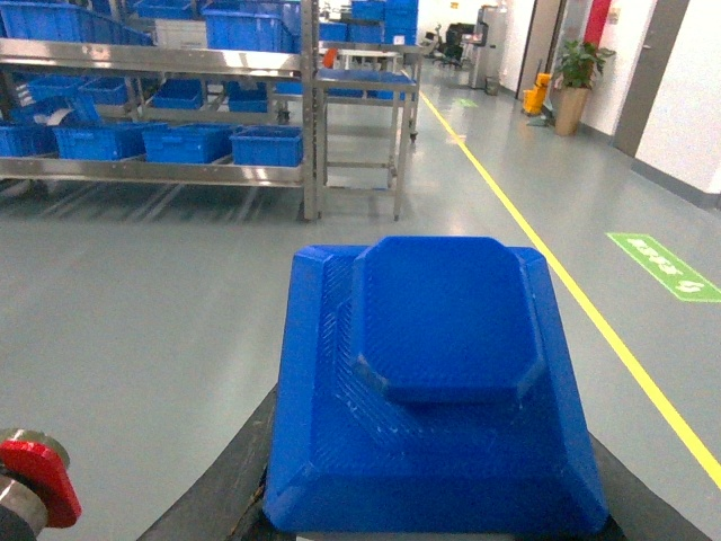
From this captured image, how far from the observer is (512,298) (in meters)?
0.067

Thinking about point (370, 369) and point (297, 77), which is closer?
point (370, 369)

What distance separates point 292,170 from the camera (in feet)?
7.919

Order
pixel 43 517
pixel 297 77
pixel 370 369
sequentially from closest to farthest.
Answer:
pixel 370 369 < pixel 43 517 < pixel 297 77

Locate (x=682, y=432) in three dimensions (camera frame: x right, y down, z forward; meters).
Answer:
(0.984, 0.476, 1.431)

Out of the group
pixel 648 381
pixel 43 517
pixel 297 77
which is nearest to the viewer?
pixel 43 517

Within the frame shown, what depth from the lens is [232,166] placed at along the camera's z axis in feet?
7.814

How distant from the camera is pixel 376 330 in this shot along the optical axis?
0.202 ft

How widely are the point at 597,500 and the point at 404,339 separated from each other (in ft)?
0.113

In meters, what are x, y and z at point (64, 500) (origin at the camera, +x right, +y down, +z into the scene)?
(-0.249, 0.179, 0.369)

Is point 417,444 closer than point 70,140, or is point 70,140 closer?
point 417,444

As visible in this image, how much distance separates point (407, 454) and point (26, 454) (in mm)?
405

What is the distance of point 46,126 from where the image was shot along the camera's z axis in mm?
2493

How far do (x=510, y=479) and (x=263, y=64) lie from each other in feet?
7.803

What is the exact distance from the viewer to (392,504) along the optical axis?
0.061 m

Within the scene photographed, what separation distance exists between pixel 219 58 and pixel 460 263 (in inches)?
94.45

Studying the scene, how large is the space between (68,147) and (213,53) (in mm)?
977

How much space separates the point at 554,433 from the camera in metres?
0.063

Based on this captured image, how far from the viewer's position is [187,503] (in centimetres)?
6.2

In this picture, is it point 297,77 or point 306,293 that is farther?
point 297,77

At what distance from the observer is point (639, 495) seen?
0.067m

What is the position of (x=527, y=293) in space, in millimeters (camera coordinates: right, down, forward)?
(23, 2, 68)
